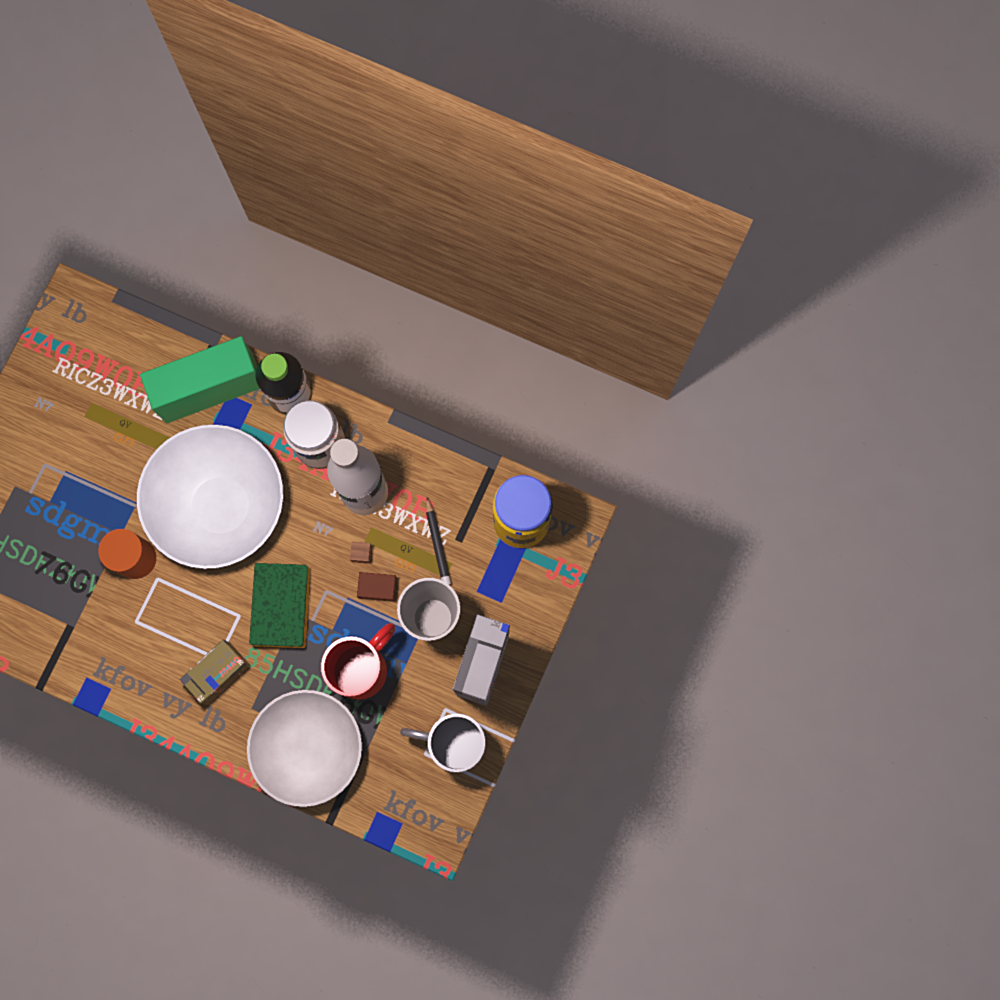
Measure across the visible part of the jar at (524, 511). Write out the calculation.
Actual size ≈ 6.8 cm
Edges: (493, 511), (551, 511)
Size in the image = 551 − 493 = 58 px
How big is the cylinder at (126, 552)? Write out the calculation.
Actual size ≈ 7.2 cm
Edges: (101, 540), (153, 566)
Size in the image = √((153 − 101)² + (566 − 540)²) = 58 px
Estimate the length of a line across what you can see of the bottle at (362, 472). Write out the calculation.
Actual size ≈ 5.7 cm
Edges: (334, 487), (378, 465)
Size in the image = √((378 − 334)² + (487 − 465)²) = 49 px
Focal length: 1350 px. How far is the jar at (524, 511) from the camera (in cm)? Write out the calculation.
Depth = focal length × actual size ÷ size in the image = 1350 × 6.8 ÷ 58 = 158.3 cm
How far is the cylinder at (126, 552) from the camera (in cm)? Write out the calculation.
Depth = focal length × actual size ÷ size in the image = 1350 × 7.2 ÷ 58 = 167.6 cm
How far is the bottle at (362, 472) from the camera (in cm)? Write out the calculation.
Depth = focal length × actual size ÷ size in the image = 1350 × 5.7 ÷ 49 = 157.0 cm
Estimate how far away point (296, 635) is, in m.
1.654
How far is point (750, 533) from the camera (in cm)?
232.8
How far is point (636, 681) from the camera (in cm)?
228.1
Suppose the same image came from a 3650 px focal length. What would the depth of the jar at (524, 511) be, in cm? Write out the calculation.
Depth = focal length × actual size ÷ size in the image = 3650 × 6.8 ÷ 58 = 427.9 cm
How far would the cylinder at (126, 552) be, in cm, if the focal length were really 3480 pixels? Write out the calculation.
Depth = focal length × actual size ÷ size in the image = 3480 × 7.2 ÷ 58 = 432.0 cm
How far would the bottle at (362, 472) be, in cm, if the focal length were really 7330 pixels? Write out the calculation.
Depth = focal length × actual size ÷ size in the image = 7330 × 5.7 ÷ 49 = 852.7 cm
